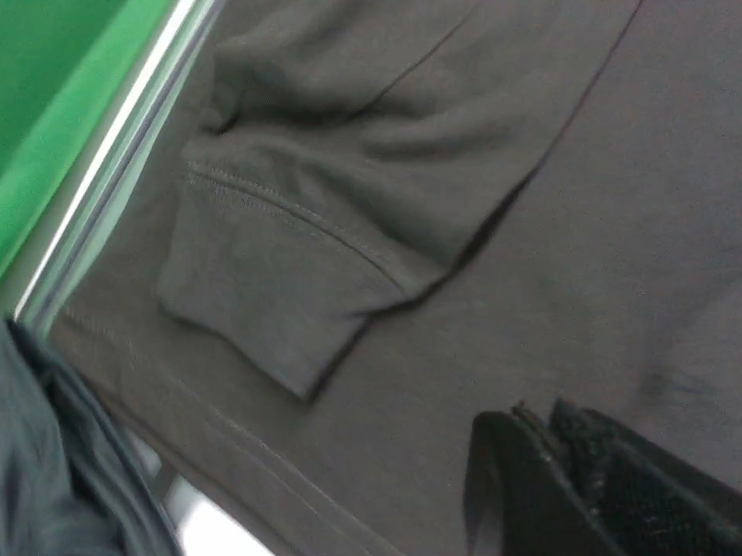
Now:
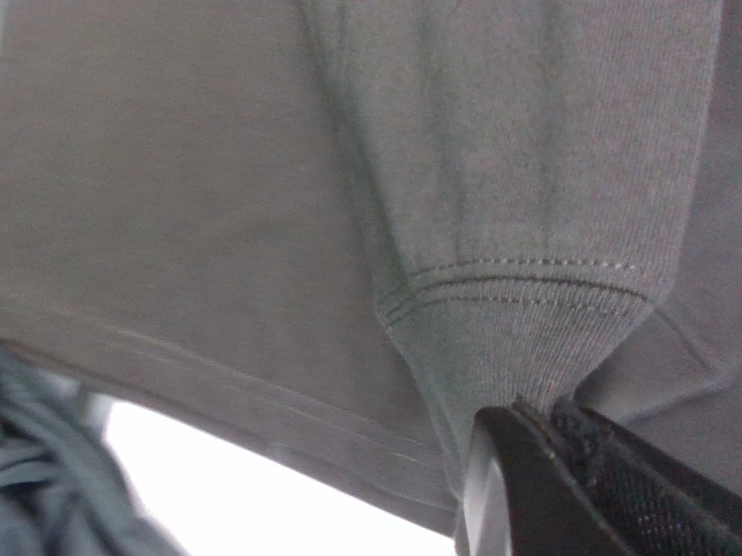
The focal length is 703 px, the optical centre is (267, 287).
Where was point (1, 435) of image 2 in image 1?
[72, 493]
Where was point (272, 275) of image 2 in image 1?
[420, 406]
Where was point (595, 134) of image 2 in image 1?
out of view
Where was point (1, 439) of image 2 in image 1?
[72, 500]
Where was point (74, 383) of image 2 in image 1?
[156, 458]
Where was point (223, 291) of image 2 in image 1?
[358, 406]
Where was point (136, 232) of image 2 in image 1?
[278, 314]
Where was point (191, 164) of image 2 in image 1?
[362, 259]
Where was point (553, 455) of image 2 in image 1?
on the gripper
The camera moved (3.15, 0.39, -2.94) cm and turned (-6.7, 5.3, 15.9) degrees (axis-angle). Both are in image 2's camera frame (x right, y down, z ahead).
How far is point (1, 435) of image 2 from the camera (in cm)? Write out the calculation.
Match in image 1: (72, 493)
Lens distortion: small
Corrected for the turn = (72, 493) rotated by (6.7, -5.3, -15.9) degrees = (61, 465)
Parallax in x = 61 - 1 = 60 px
Pixels from centre = 61 - 267 = -206 px
Depth = (focal length * move right - pixels from centre * move ahead) / parallax = (703 * 3.15 - (-206) * (-2.94)) / 60 = (2214.45 - 605.64) / 60 = 1608.81 / 60 = 26.8 cm
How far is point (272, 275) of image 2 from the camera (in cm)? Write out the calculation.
Match in image 1: (420, 406)
Lens distortion: small
Corrected for the turn = (420, 406) rotated by (6.7, -5.3, -15.9) degrees = (367, 286)
Parallax in x = 367 - 272 = 95 px
Pixels from centre = 367 - 267 = 100 px
Depth = (focal length * move right - pixels from centre * move ahead) / parallax = (703 * 3.15 - 100 * (-2.94)) / 95 = (2214.45 - (-294)) / 95 = 2508.45 / 95 = 26.4 cm
